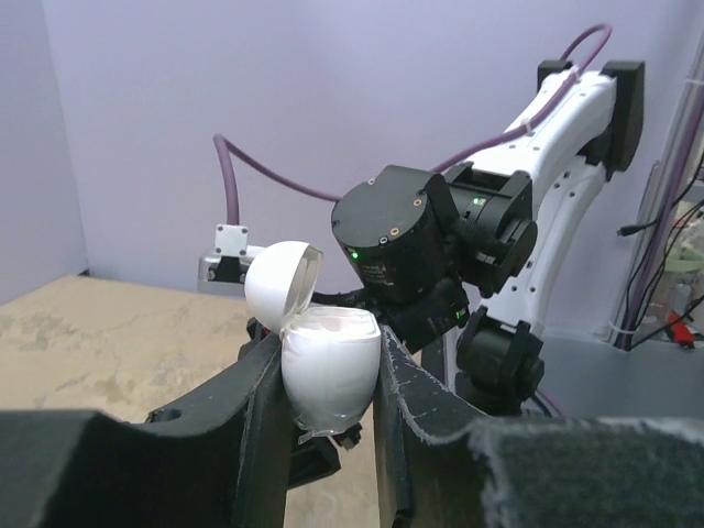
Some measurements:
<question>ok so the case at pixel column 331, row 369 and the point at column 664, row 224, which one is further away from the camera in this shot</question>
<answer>the point at column 664, row 224</answer>
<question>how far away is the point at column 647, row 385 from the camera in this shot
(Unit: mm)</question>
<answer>around 622 millimetres</answer>
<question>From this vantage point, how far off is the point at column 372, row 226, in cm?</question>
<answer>around 23.1 centimetres</answer>
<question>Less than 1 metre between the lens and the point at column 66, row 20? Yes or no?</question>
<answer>yes</answer>
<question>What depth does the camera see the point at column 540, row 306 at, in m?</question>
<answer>around 0.444 metres</answer>
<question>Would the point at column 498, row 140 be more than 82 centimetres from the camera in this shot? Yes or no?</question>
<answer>no</answer>
